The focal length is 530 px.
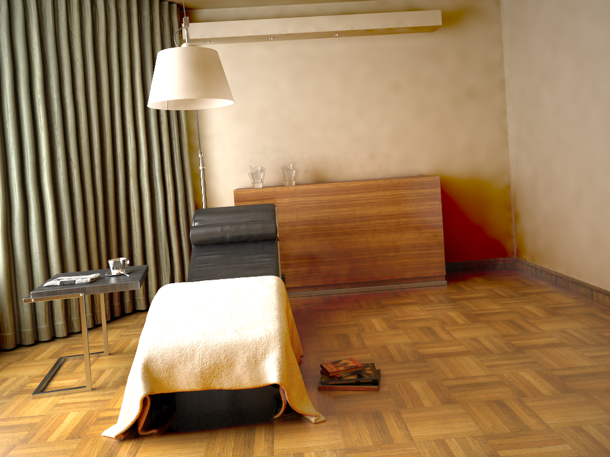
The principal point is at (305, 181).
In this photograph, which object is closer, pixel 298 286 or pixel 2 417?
pixel 2 417

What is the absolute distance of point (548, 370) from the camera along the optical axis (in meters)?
2.49

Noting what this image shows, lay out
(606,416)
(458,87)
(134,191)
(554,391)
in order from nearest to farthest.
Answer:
(606,416)
(554,391)
(134,191)
(458,87)

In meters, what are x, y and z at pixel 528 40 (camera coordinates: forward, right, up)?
(4.27, 1.81, 1.14)

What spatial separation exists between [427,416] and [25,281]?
2.66 meters

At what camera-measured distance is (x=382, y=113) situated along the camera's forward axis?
4681 mm

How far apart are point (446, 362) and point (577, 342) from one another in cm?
76

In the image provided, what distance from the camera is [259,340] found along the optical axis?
7.03ft

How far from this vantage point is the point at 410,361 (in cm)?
272

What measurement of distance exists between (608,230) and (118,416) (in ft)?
10.1

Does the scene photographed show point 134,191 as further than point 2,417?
Yes

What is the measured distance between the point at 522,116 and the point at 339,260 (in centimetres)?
198

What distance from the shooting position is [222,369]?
209cm

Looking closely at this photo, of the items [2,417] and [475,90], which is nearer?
[2,417]

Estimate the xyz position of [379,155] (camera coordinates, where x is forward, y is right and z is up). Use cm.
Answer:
(469, 67, 23)

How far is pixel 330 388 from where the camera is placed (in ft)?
7.99

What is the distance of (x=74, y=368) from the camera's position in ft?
9.69

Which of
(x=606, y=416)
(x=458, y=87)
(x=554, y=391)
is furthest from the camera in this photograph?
(x=458, y=87)

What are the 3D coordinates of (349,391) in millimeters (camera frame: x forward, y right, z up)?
(2406, 203, -964)

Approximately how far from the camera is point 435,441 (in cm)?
193

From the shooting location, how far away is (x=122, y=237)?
4.00 metres

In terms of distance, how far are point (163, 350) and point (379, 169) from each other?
2962 mm

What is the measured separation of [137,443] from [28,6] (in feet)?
9.35
